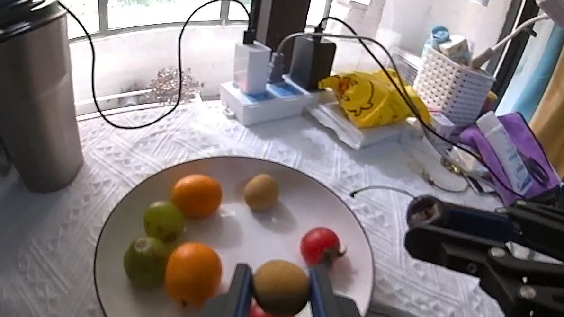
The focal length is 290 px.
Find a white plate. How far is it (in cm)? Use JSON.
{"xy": [247, 236], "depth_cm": 20.8}
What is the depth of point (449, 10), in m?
1.17
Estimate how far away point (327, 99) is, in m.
0.36
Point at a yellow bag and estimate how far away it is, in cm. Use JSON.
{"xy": [368, 98], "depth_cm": 30.1}
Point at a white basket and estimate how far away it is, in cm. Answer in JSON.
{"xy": [452, 89], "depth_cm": 33.6}
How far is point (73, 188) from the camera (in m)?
0.22
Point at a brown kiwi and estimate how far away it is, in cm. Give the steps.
Pixel: (281, 284)
Endpoints: (281, 259), (281, 316)
Size in pixels = 316 - 259 = 57 px
Physical size: about 2.3 cm
Distance from the camera = focal length * physical size / size in pixels = 290 * 2.3 / 57 = 11.7 cm
